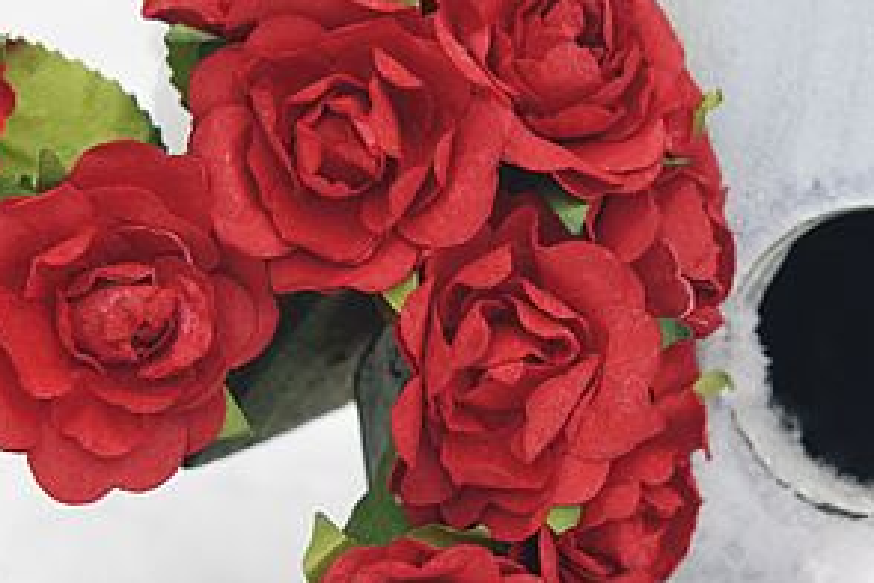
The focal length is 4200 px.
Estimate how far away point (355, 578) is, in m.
0.458
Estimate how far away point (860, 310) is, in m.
0.577
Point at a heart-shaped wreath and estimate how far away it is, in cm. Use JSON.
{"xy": [123, 382], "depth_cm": 45.3}
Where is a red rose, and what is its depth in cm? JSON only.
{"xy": [102, 322], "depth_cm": 45.1}
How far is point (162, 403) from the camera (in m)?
0.453
